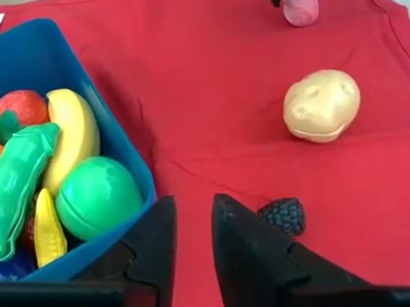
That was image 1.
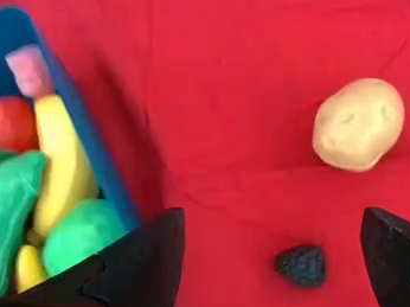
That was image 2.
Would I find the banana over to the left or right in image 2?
left

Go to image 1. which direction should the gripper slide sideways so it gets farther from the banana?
right

